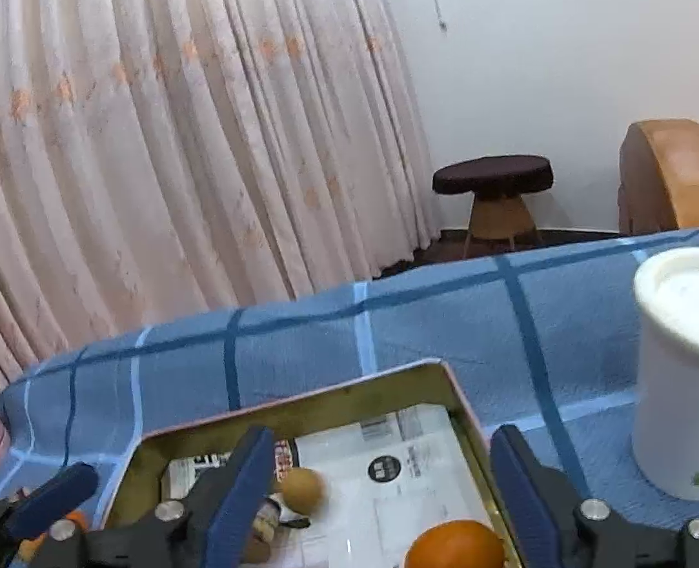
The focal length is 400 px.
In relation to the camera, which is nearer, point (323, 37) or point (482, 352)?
point (482, 352)

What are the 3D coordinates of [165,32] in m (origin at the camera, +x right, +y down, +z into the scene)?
(-0.653, -0.899, 1.074)

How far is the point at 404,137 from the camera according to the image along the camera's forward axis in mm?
2199

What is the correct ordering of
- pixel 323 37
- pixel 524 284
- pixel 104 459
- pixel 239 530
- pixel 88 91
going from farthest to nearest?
pixel 323 37
pixel 88 91
pixel 104 459
pixel 524 284
pixel 239 530

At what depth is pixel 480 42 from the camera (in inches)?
75.47

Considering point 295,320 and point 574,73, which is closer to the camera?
point 295,320

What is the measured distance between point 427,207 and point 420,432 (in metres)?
2.320

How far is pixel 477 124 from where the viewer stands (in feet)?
7.187

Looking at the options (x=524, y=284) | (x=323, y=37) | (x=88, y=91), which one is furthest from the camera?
(x=323, y=37)

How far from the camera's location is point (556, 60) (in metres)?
1.733

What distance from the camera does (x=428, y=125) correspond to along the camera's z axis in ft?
7.715

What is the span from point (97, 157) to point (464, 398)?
4.166ft

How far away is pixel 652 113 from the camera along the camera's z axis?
60.76 inches

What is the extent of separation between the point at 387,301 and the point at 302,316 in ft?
0.211

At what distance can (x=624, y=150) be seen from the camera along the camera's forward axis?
50.52 inches

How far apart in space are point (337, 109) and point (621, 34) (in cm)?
161.6

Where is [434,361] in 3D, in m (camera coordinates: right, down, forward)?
(0.046, 0.042, 0.207)

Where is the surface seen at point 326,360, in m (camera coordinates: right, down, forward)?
(-0.016, 0.051, 0.262)

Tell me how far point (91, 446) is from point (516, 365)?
360 millimetres

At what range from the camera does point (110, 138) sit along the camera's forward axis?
3.344ft

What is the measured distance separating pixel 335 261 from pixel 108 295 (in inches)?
40.55

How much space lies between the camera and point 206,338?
30.2 cm

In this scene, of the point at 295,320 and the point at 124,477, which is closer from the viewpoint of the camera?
the point at 124,477
